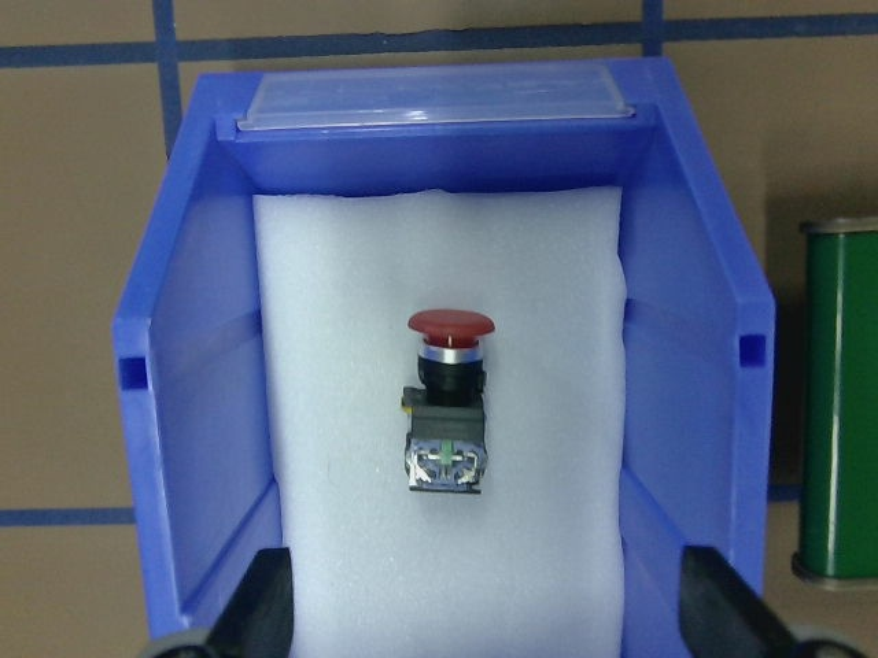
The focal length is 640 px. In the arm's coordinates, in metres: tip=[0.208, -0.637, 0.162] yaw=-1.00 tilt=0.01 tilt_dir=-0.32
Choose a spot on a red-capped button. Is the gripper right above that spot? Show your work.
Red-capped button: pixel (449, 398)
Where the gripper would land: (470, 434)
Gap right in the image ≈ -0.009 m
Gap up in the image ≈ 0.015 m
Image right, in the arm's axes = (cos(yaw), sin(yaw)) = (cos(-1.00), sin(-1.00)) = (0.540, -0.841)
Image up, in the arm's axes = (-sin(yaw), cos(yaw)) = (0.841, 0.540)
Move = gap right * image right + gap up * image up = -0.009 * (0.540, -0.841) + 0.015 * (0.841, 0.540) = (0.008, 0.016) m
Target = tip + move = (0.208, -0.637) + (0.008, 0.016) = (0.216, -0.621) m
Length of the move = sqrt(0.008^2 + 0.016^2) = 0.018 m
Lined up (within 0.02 m)? 0.018 < 0.02, so yes
